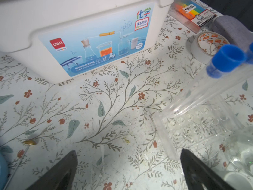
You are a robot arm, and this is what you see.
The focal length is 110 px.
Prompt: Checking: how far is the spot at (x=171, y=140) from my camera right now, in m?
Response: ~0.199 meters

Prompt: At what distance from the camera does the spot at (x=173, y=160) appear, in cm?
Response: ~18.7 centimeters

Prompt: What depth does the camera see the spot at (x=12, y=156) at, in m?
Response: ~0.187 meters

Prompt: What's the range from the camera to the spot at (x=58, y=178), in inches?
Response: ~2.8 inches

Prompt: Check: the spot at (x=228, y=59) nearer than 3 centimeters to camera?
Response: no

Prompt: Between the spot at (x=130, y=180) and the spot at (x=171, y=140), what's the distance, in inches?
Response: ~3.8 inches

